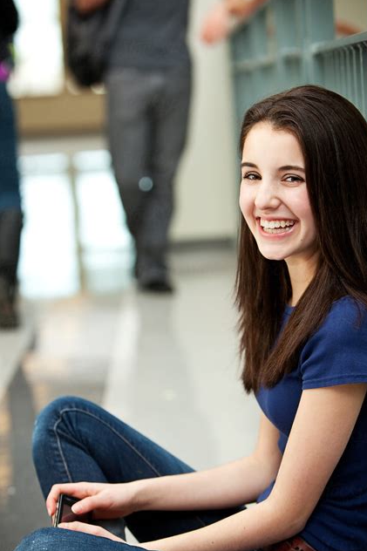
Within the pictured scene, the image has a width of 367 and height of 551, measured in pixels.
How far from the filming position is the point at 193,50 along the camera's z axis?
7.77 meters

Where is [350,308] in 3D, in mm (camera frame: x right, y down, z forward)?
(200, 39, 1834)

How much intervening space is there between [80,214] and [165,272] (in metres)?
3.36

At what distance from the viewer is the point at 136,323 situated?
18.6 ft

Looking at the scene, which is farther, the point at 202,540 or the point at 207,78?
the point at 207,78

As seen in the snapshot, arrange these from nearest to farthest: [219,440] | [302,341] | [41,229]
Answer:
[302,341], [219,440], [41,229]

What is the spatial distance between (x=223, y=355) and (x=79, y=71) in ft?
6.64

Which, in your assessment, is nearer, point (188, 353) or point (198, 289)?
point (188, 353)

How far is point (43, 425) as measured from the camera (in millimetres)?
2304

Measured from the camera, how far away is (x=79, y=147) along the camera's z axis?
1318 cm

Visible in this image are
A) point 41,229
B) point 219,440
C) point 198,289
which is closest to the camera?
point 219,440

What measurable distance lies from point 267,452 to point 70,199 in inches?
347

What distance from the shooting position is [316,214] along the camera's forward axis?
1884 millimetres

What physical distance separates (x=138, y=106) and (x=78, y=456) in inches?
169

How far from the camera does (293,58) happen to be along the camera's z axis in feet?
13.3

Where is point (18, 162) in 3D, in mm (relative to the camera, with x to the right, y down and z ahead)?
(-637, -437, 5949)

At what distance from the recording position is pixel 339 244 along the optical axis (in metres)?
1.88

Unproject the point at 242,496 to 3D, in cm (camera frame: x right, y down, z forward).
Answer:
(9, 32, 224)

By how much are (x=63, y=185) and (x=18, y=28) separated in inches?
246

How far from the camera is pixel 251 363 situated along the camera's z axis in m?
2.17

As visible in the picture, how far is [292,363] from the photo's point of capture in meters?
1.91

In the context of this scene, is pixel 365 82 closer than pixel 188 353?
Yes

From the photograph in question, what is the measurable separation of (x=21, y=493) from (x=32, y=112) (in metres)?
9.72
